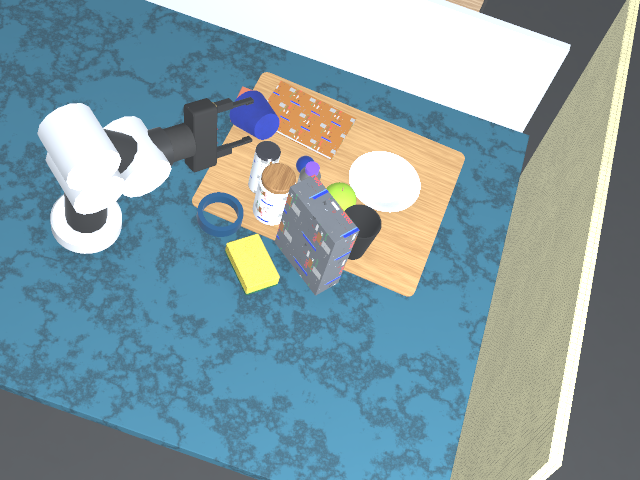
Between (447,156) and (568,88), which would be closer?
(447,156)

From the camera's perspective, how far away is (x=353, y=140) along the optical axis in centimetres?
239.2

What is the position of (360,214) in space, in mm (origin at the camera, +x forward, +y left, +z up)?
(2193, -85, 54)

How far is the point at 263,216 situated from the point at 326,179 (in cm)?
19.7

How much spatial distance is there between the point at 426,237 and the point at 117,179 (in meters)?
0.704

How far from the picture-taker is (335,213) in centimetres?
201.9

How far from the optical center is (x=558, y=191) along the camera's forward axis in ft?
6.964

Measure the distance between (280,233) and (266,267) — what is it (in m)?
0.080

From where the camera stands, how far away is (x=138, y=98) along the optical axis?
2.346m

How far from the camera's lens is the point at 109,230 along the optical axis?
2.118 m

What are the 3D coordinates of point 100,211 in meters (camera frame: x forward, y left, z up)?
(2.060, 0.433, 0.056)

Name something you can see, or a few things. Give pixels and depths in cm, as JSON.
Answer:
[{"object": "jar", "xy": [273, 193], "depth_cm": 213.0}, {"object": "book", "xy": [309, 120], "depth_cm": 238.7}]

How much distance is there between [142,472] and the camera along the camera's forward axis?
286.1 cm

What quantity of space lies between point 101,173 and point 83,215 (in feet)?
0.541

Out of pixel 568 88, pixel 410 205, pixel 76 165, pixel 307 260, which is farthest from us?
pixel 568 88

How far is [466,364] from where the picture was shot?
2.148 meters

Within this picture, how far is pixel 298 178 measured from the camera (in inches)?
88.84

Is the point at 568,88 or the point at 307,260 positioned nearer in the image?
the point at 307,260
